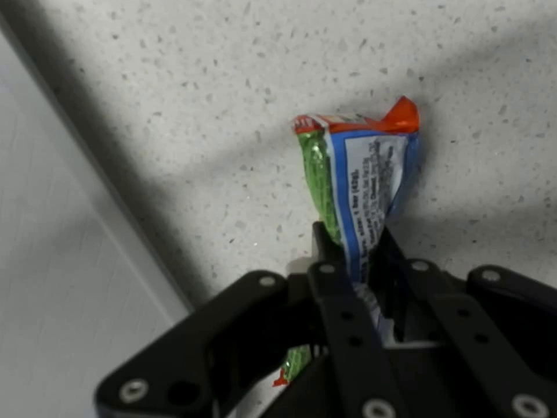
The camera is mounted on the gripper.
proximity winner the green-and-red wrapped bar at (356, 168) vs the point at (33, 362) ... The green-and-red wrapped bar at (356, 168)
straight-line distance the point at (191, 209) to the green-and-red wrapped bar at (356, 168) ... 7.7 centimeters
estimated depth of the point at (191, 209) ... 18.2 centimeters
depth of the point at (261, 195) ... 17.9 centimeters
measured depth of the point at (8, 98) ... 16.1 centimeters
